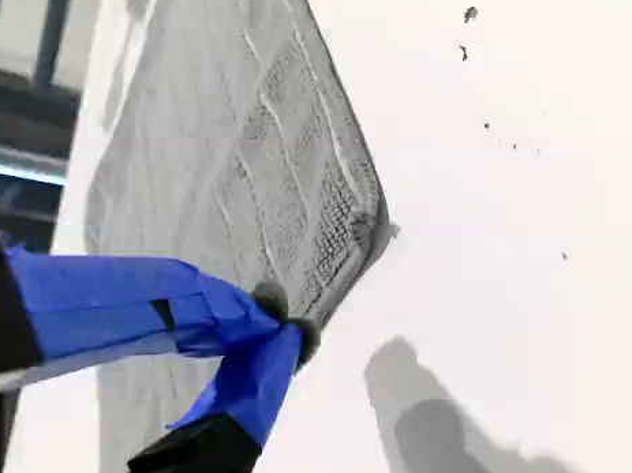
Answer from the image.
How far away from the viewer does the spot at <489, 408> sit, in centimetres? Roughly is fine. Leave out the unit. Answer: 12
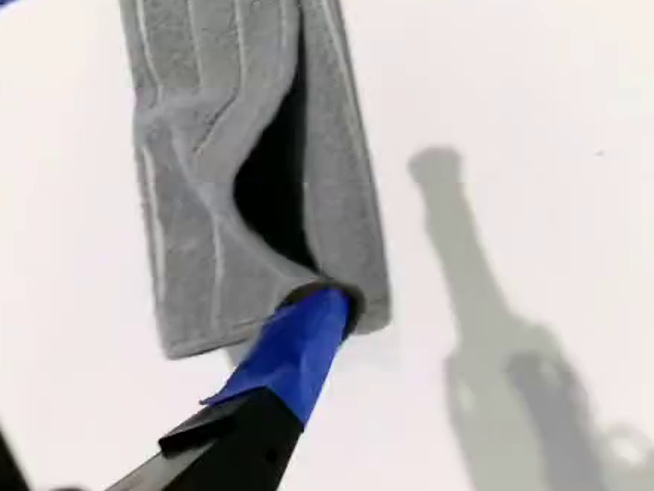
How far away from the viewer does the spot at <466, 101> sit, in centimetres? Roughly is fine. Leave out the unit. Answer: 21
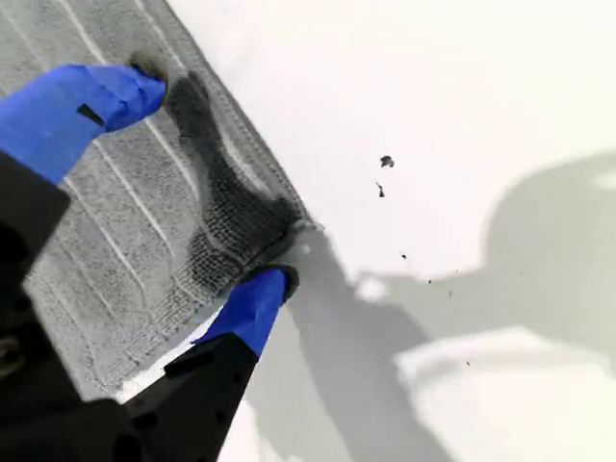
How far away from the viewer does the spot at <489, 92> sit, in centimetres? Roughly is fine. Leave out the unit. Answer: 11
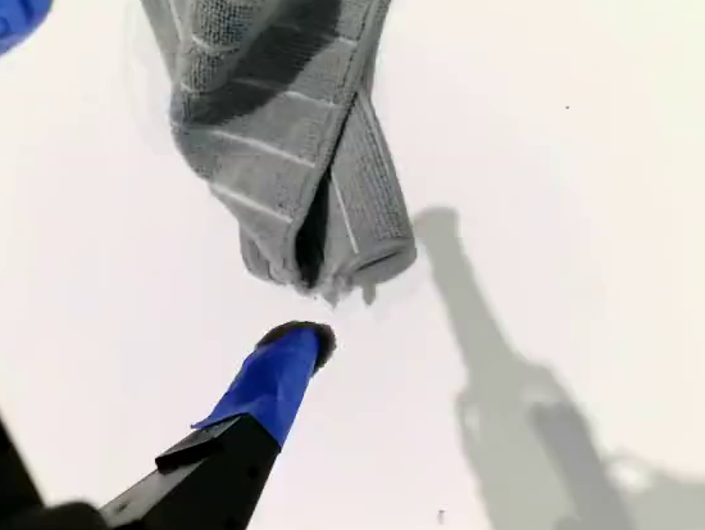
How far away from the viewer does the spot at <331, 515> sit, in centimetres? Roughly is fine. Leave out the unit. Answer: 24
